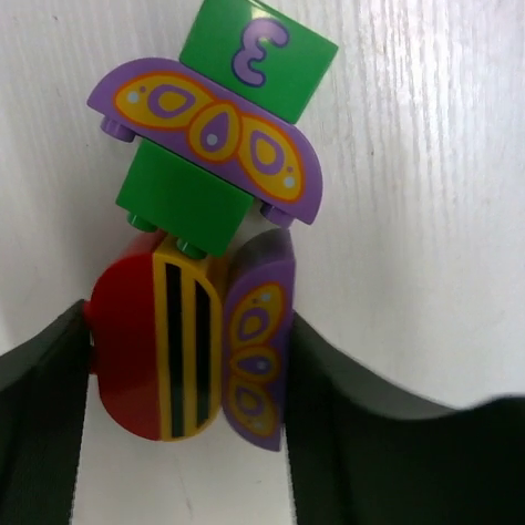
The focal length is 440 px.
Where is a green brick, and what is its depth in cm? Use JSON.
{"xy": [292, 68], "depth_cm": 9.8}
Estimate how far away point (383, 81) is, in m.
0.124
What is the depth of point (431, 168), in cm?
13.1
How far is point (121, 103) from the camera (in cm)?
10.4
